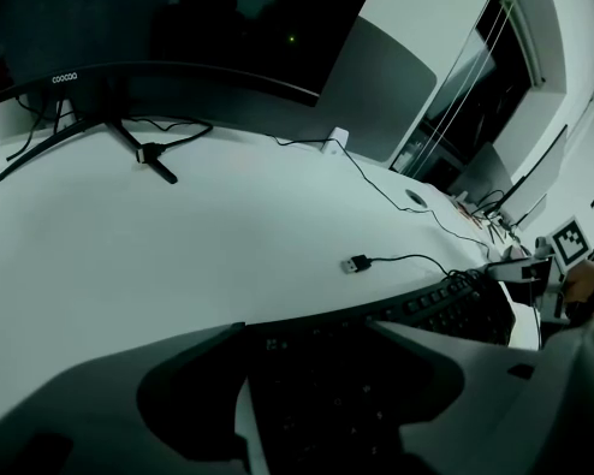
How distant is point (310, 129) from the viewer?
31.7 centimetres

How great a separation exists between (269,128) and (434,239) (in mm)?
369

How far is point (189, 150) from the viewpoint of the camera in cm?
21.7

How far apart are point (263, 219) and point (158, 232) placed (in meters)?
0.098

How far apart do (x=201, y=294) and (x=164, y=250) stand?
0.049 metres

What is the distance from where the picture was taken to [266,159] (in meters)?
0.263

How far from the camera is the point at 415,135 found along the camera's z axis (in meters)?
0.688

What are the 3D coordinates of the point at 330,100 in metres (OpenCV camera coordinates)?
(0.058, -0.245, 0.273)

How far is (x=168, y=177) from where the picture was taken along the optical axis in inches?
6.62

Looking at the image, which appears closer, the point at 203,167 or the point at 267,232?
the point at 267,232

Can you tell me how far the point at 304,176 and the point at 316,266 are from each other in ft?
0.510

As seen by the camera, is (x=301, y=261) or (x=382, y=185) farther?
(x=382, y=185)

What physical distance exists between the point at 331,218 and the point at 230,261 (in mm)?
131

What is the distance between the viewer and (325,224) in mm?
209

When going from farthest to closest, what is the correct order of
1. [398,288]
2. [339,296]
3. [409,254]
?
1. [409,254]
2. [398,288]
3. [339,296]

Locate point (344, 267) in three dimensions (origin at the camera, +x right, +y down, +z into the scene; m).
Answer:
(0.047, 0.030, 0.176)

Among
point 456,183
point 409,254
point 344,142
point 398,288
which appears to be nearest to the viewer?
point 398,288

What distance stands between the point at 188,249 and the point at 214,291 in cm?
4.3

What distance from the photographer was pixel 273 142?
0.311 m

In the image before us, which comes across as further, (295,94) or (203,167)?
(203,167)

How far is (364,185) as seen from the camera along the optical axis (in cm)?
31.8

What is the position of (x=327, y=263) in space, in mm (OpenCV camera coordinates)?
(29, 26, 172)

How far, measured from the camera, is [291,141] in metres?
0.335
